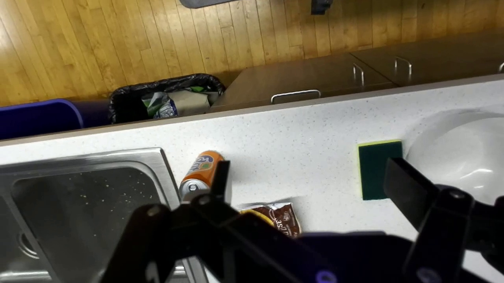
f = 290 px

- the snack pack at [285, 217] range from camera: 0.546 metres.
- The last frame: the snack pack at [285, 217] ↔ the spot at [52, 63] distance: 1.509 metres.
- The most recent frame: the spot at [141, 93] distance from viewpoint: 0.951 metres.
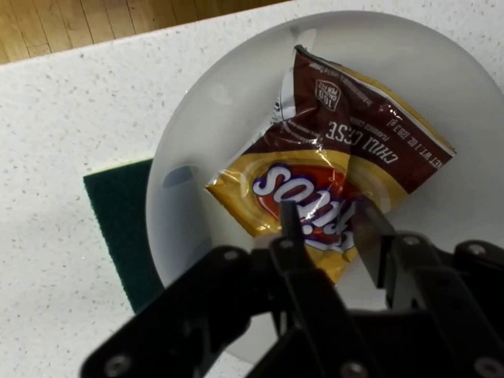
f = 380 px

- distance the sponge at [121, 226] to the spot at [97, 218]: 0.017 metres.
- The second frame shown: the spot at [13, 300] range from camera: 0.297 metres.
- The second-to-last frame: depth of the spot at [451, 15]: 1.178 metres.
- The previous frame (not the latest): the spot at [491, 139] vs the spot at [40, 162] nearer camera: The spot at [491, 139].
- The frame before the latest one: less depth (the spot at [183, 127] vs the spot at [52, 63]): The spot at [183, 127].
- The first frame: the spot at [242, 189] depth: 0.572 metres.
